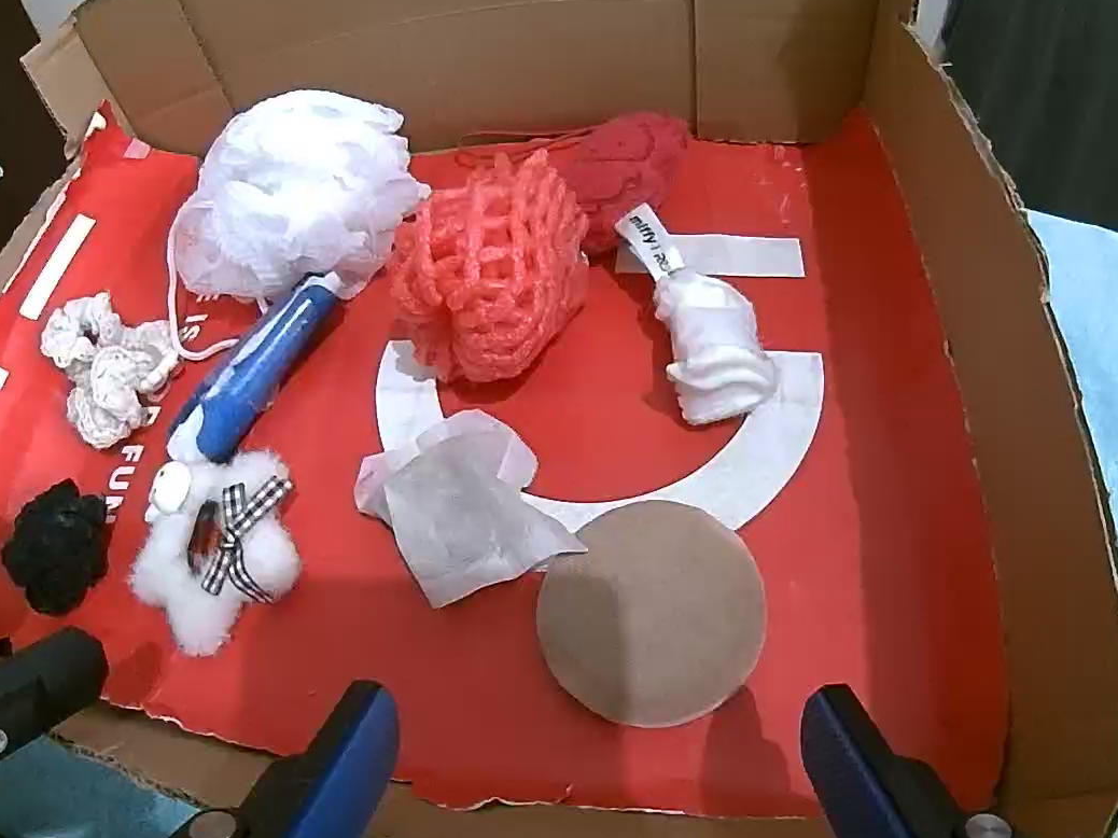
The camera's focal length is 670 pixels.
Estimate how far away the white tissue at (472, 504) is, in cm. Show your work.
True span ≈ 4.0 cm
Endpoints: (397, 543), (533, 474)
Apparent span = √((533 − 397)² + (543 − 474)²) = 153 px
Depth = focal length × true span / apparent span = 670 × 4.0 / 153 = 17.5 cm
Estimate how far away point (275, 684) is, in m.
0.160
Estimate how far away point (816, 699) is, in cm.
10.7
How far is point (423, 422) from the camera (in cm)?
19.3
